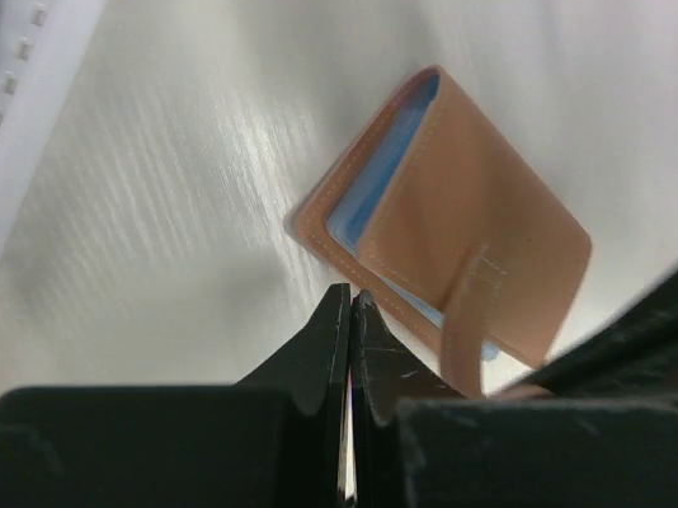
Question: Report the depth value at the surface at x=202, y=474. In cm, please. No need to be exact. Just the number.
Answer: 3

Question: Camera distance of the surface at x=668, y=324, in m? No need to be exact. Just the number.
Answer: 0.12

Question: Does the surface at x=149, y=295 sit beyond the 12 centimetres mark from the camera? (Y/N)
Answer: Y

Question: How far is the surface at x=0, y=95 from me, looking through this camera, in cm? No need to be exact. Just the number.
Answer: 13

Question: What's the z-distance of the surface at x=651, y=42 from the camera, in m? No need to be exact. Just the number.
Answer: 0.23

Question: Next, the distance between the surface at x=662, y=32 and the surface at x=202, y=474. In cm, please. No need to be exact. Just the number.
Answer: 29

